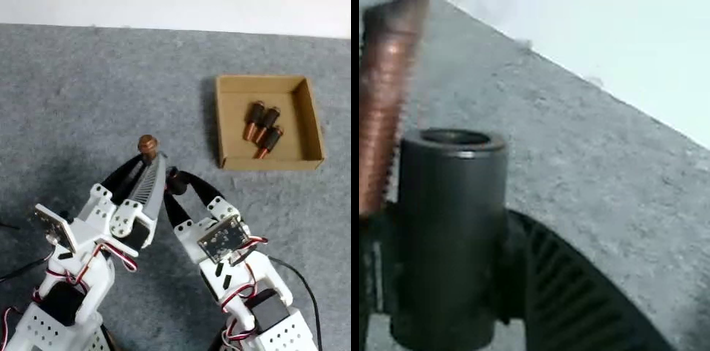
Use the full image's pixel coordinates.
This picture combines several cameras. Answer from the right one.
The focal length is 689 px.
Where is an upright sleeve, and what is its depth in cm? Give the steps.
Location: (448, 222)
Opposite edges: (383, 236), (501, 247)
Size in the image = √((501 - 383)² + (247 - 236)²) = 119 px
Real size ≈ 2.1 cm
Distance from the camera = focal length · real size / size in the image = 689 · 2.1 / 119 = 12.2 cm
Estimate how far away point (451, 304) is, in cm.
11.8
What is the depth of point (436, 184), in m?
0.118
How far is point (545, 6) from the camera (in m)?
0.526
